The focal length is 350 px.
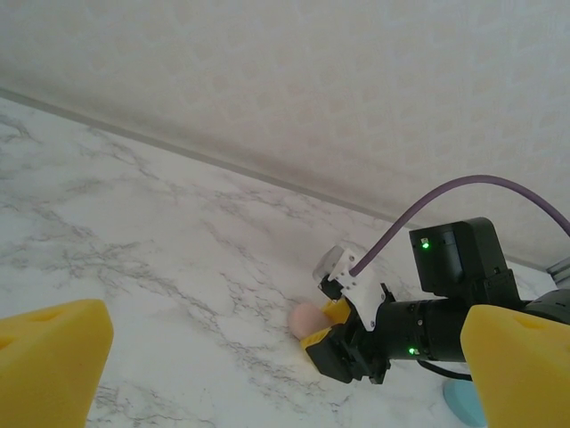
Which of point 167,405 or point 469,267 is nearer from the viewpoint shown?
point 469,267

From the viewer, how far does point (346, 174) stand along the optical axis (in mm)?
590

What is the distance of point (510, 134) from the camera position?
51.4 cm

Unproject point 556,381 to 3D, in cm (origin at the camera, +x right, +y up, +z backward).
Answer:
(5.1, -3.1, -6.4)

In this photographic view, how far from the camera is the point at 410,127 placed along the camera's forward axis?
1.682ft

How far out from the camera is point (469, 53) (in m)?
0.426

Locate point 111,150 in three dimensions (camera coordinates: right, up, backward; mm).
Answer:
(-240, 88, -483)

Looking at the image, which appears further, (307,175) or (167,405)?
(307,175)

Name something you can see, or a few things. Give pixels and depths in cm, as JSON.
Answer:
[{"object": "back wall", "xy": [356, 98], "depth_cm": 48.0}]

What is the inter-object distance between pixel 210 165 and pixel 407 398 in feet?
1.381

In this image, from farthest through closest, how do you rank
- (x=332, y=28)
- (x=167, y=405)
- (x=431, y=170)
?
(x=431, y=170) > (x=332, y=28) > (x=167, y=405)

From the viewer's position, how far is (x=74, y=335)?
0.078 metres

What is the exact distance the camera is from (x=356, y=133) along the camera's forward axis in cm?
52.4

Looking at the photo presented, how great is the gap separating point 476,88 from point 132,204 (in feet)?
1.565

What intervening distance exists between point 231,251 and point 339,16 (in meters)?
0.314

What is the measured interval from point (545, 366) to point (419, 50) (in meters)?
0.442

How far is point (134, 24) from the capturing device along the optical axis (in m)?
0.417

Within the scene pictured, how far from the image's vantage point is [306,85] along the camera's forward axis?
1.535 ft
